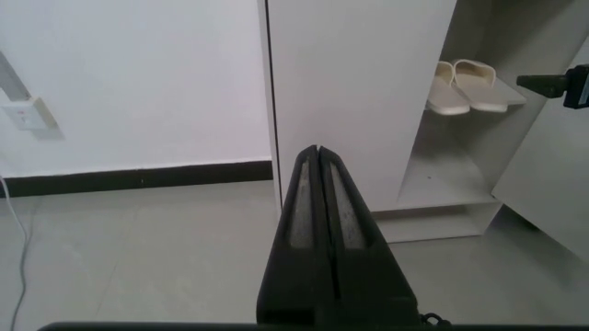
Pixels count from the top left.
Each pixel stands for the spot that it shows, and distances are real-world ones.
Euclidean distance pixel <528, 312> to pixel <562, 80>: 47.5 cm
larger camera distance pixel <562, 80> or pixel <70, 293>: pixel <70, 293>
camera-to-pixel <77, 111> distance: 61.3 cm
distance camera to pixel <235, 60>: 57.5 cm
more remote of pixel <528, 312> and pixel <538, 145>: pixel <528, 312>
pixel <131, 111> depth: 62.3 cm
